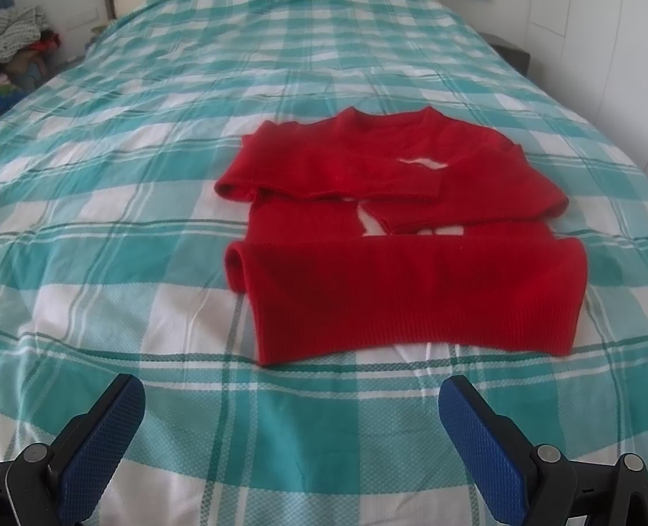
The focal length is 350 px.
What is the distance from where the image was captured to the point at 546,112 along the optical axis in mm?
599

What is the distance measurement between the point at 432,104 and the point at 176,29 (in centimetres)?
117.7

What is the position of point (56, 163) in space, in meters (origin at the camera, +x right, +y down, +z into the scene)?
(-0.473, -0.187, 0.481)

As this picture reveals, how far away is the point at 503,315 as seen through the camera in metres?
0.273

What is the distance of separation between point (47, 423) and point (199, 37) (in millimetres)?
1349

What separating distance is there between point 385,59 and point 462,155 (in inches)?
21.81

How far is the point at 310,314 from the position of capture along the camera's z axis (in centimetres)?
27.0

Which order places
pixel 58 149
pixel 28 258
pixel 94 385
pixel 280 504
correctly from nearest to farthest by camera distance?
pixel 280 504 → pixel 94 385 → pixel 28 258 → pixel 58 149

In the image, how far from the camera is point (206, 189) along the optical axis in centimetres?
40.7

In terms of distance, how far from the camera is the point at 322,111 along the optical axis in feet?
1.783

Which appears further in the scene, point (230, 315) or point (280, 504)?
point (230, 315)

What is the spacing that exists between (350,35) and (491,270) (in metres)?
1.072

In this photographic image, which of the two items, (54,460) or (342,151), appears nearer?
(54,460)

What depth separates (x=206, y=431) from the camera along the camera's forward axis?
0.682ft

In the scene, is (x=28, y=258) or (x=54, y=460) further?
(x=28, y=258)

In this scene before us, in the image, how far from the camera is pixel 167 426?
0.206m

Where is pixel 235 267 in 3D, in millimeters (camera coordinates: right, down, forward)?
(-75, 4, 293)

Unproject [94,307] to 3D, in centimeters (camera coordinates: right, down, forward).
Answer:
(-21.6, 4.1, 28.1)

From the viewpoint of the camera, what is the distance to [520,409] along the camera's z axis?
0.223m

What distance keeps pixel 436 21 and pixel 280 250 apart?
1.432 m

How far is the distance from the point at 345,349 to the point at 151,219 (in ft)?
0.877

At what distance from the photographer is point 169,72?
791mm

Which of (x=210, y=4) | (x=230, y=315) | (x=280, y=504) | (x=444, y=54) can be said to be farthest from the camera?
(x=210, y=4)
